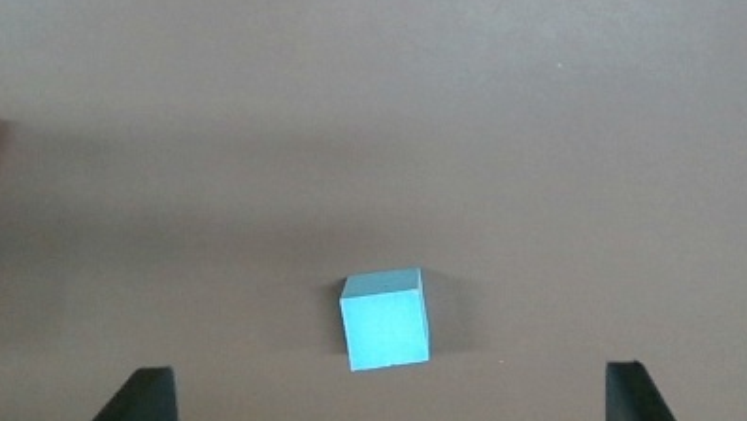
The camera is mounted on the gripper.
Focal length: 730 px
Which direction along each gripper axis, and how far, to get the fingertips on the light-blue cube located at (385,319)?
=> left: 2.9 centimetres, down: 14.9 centimetres, forward: 38.1 centimetres
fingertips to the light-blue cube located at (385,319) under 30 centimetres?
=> nope
